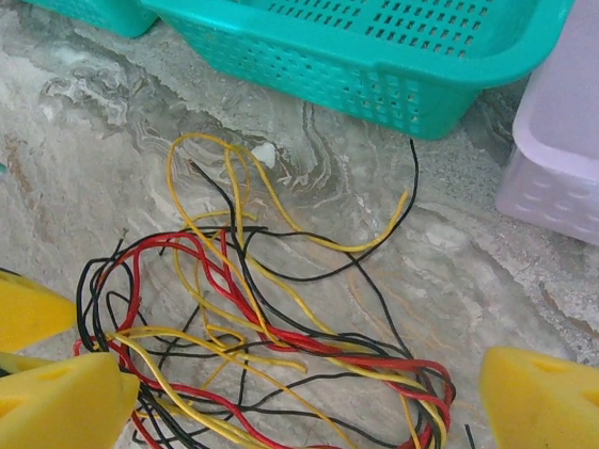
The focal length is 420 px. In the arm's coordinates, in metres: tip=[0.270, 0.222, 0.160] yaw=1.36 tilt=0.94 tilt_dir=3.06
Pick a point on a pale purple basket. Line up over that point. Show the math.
Pale purple basket: pixel (580, 172)
Spot straight below the gripper: (349, 405)
Offset right in the picture: about 0.104 m
Offset up in the picture: about 0.077 m
Picture right, in the arm's axes = (cos(yaw), sin(yaw)) = (cos(1.36), sin(1.36)) = (0.209, 0.978)
Picture up, in the arm's axes = (-sin(yaw), cos(yaw)) = (-0.978, 0.209)
Move = offset right * picture right + offset up * picture up = 0.104 * (0.209, 0.978) + 0.077 * (-0.978, 0.209) = (-0.054, 0.118) m
New position = tip + move = (0.270, 0.222) + (-0.054, 0.118) = (0.216, 0.340) m
Length of the move = sqrt((-0.054)^2 + 0.118^2) = 0.130 m
Lined up before moving (within 0.02 m)? 0.130 >= 0.02, so no
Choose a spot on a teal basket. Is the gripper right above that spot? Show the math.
Teal basket: pixel (327, 30)
Spot straight below the gripper: (349, 405)
Offset right in the picture: about 0.010 m (measured parallel to the ground, though from here the point appears left of the landing spot)
Offset up in the picture: about 0.148 m
Picture right, in the arm's axes = (cos(yaw), sin(yaw)) = (cos(1.36), sin(1.36)) = (0.209, 0.978)
Picture up, in the arm's axes = (-sin(yaw), cos(yaw)) = (-0.978, 0.209)
Move = offset right * picture right + offset up * picture up = 0.010 * (0.209, 0.978) + 0.148 * (-0.978, 0.209) = (-0.143, 0.041) m
New position = tip + move = (0.270, 0.222) + (-0.143, 0.041) = (0.127, 0.263) m
Length of the move = sqrt((-0.143)^2 + 0.041^2) = 0.149 m
Lined up (within 0.02 m)? 0.149 >= 0.02, so no
